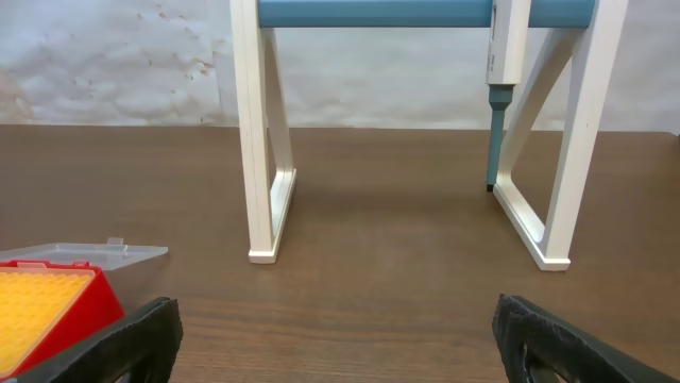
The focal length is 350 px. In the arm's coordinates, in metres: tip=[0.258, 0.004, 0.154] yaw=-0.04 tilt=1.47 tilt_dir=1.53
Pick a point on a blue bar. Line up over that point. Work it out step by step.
Blue bar: pixel (341, 17)
Spot straight below the gripper: below the picture
Gap right in the picture ≈ -0.003 m
Gap up in the picture ≈ 0.239 m
Picture right, in the arm's axes = (cos(yaw), sin(yaw)) = (cos(-0.04), sin(-0.04)) = (0.999, -0.040)
Picture up, in the arm's axes = (-sin(yaw), cos(yaw)) = (0.040, 0.999)
Move = gap right × picture right + gap up × picture up = -0.003 × (0.999, -0.040) + 0.239 × (0.040, 0.999) = (0.007, 0.239) m
Target = tip + move = (0.258, 0.004) + (0.007, 0.239) = (0.265, 0.243) m
Distance to move = √(0.007² + 0.239²) = 0.239 m
Lined up before moving (within 0.02 m)? 0.239 ≥ 0.02, so no
